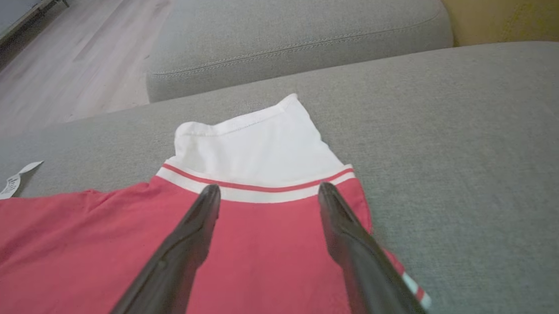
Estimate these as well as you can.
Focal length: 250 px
What's the range from the camera to the spot at pixel column 416, row 71 (centimetres)? Just the number.

26.7

Taking depth into account, what's the distance between the spot at pixel column 337, row 305 and the outstretched white sleeve seen at column 250, row 147 (centimetres)? Just the number.

14.0

Which of the spot at pixel column 448, row 226 and the outstretched white sleeve seen at column 250, row 147 is the camera farther from?

outstretched white sleeve seen at column 250, row 147

I'm wondering how far the spot at pixel column 448, row 226 is from the spot at pixel column 80, row 190. [centimetres] Just the number.

31.0

whats closer to the camera the spot at pixel column 108, row 36 or the spot at pixel column 80, row 190

spot at pixel column 80, row 190

camera to the spot at pixel column 337, row 305 distance pls
[centimetres] Just the number.

13.0

